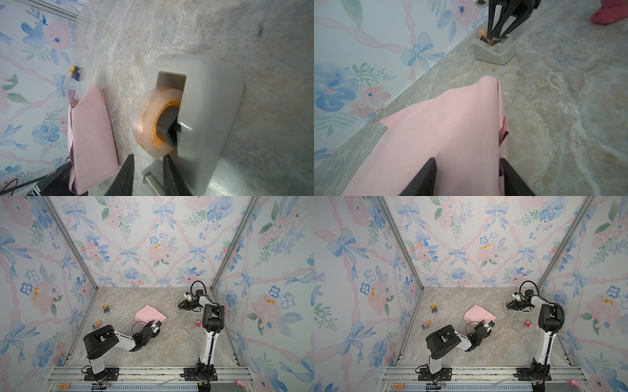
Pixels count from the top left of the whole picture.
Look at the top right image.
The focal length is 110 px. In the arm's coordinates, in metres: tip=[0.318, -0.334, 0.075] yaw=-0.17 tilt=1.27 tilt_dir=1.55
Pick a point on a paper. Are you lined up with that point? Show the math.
Paper: pixel (441, 127)
Where the gripper would land if it went straight down: (469, 161)
Error right in the image: about -0.026 m
Error up in the image: about 0.031 m
Image right, in the arm's axes = (cos(yaw), sin(yaw)) = (cos(-0.17), sin(-0.17)) = (0.986, -0.169)
Image up, in the arm's axes = (-sin(yaw), cos(yaw)) = (0.169, 0.986)
Move = error right * image right + error up * image up = -0.026 * (0.986, -0.169) + 0.031 * (0.169, 0.986) = (-0.020, 0.035) m
Target = tip + move = (0.318, -0.334) + (-0.020, 0.035) = (0.298, -0.299) m
Distance to move = sqrt((-0.020)^2 + 0.035^2) = 0.040 m
Lined up (within 0.02 m)? 0.040 >= 0.02, so no
